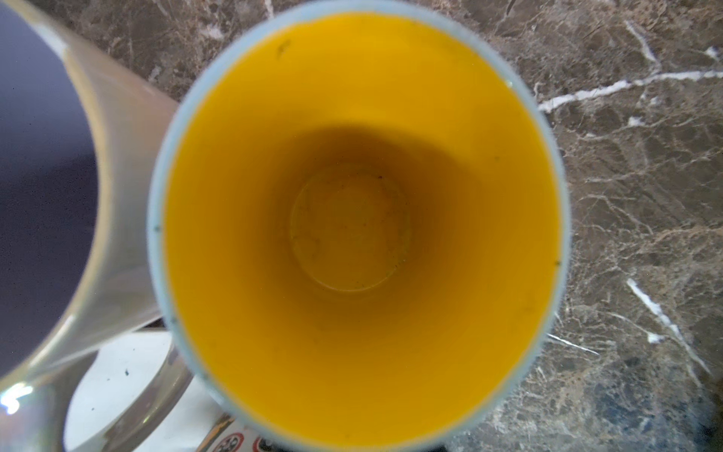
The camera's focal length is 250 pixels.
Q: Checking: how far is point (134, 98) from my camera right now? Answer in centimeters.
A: 6.2 cm
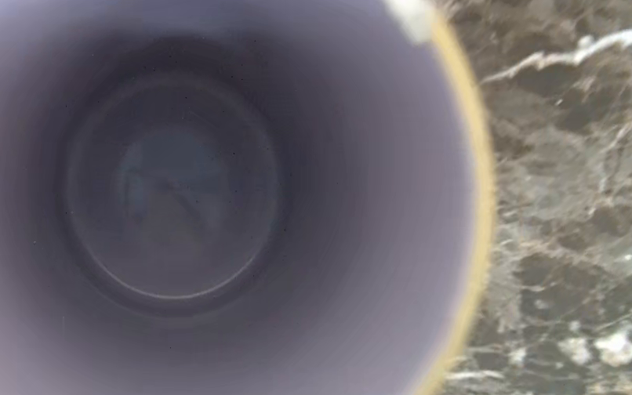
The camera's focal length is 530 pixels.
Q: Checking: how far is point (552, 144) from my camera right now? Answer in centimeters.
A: 22.2 cm
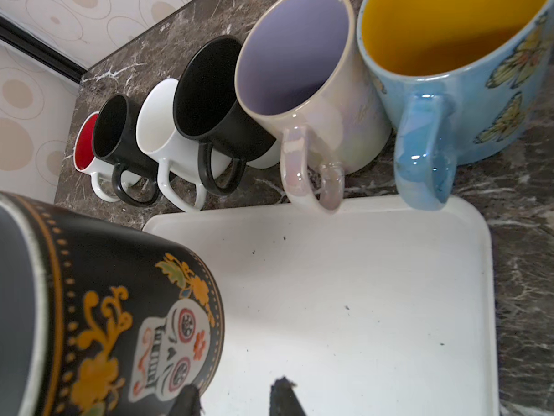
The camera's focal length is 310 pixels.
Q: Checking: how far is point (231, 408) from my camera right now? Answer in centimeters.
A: 28.8 cm
